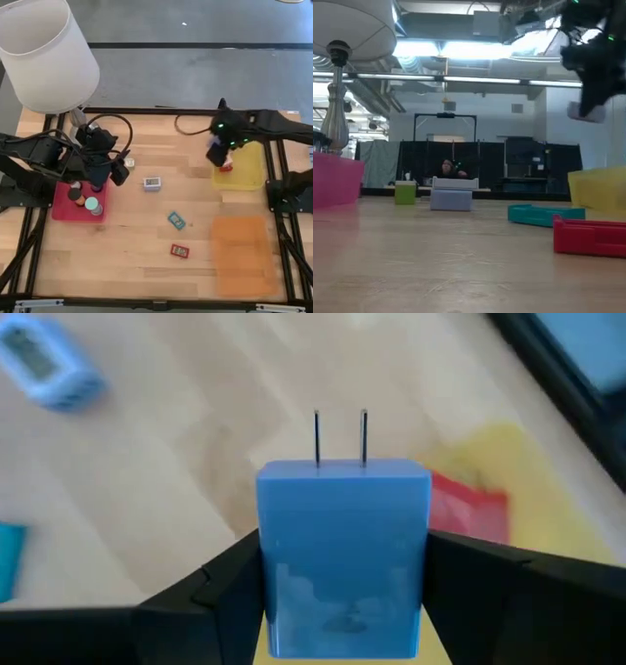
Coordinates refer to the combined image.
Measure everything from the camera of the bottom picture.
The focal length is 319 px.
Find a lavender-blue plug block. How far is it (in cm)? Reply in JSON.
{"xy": [343, 538], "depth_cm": 8.2}
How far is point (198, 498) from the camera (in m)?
0.27
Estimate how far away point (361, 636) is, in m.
0.09
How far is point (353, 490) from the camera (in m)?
0.08
